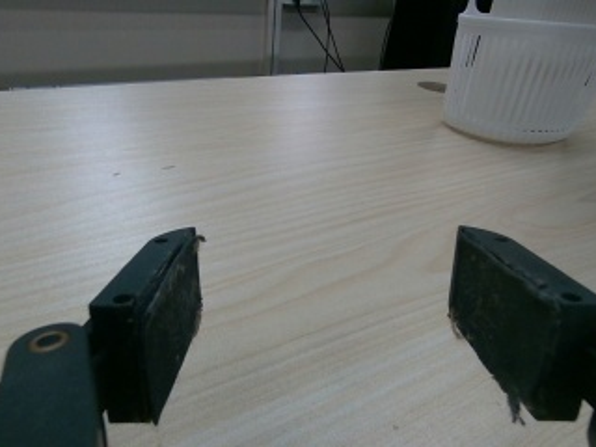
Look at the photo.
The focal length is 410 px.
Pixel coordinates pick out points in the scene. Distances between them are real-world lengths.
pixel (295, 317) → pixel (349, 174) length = 0.15 meters
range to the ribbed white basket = 0.34 meters
